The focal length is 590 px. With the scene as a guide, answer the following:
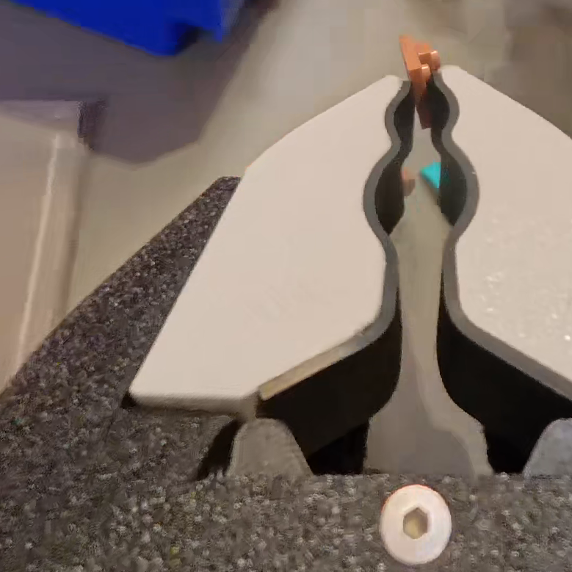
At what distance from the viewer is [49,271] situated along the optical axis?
0.174 meters

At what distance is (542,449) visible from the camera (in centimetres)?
6.0

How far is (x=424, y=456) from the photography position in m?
0.176

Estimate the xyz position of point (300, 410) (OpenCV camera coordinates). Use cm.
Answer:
(0.3, 1.3, 7.5)

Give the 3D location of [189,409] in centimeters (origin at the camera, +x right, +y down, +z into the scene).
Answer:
(-0.9, 1.2, 7.3)

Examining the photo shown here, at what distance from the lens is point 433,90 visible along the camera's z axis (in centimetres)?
11.4

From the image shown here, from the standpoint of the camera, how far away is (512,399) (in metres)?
0.070

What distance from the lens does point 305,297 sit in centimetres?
7.9

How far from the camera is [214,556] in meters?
0.058

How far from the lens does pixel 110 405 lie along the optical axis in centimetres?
7.4

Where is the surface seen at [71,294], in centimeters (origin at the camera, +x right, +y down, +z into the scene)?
(-5.3, -0.2, 17.8)

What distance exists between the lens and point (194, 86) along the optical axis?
202 mm
